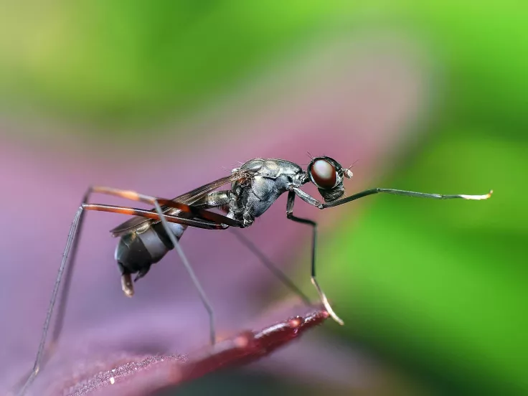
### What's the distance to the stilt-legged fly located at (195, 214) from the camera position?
29 millimeters

